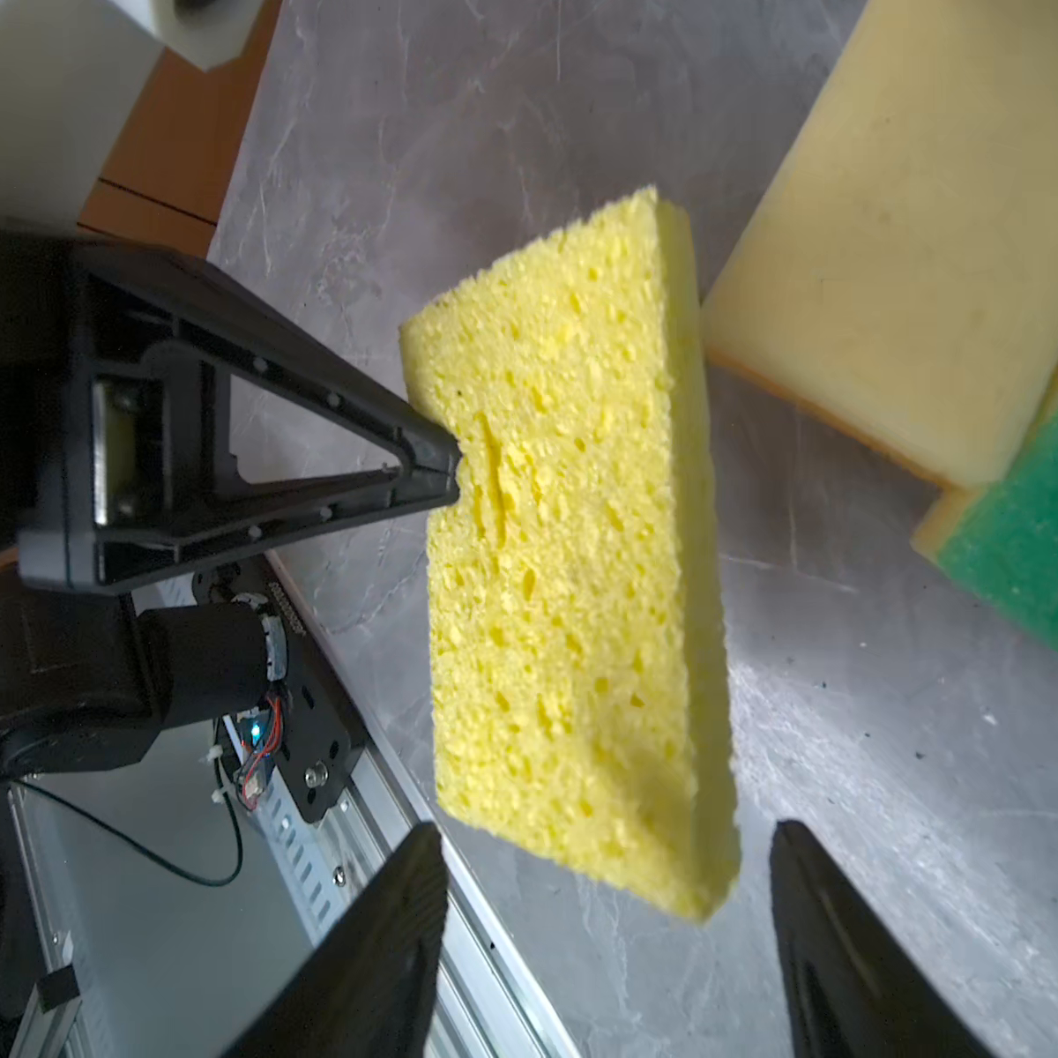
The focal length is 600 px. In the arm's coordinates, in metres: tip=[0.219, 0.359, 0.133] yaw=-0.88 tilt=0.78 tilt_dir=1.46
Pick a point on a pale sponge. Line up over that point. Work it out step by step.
Pale sponge: pixel (583, 736)
Spot straight below the gripper: (655, 812)
Error right in the image ~ -0.017 m
Error up in the image ~ 0.010 m
Image right, in the arm's axes = (cos(yaw), sin(yaw)) = (cos(-0.88), sin(-0.88)) = (0.637, -0.771)
Image up, in the arm's axes = (-sin(yaw), cos(yaw)) = (0.771, 0.637)
Move = error right * image right + error up * image up = -0.017 * (0.637, -0.771) + 0.010 * (0.771, 0.637) = (-0.003, 0.019) m
Goal = tip + move = (0.219, 0.359) + (-0.003, 0.019) = (0.216, 0.378) m
Distance to move = sqrt((-0.003)**2 + 0.019**2) = 0.019 m
Lined up before the move (within 0.02 m)? 0.019 < 0.02, so yes
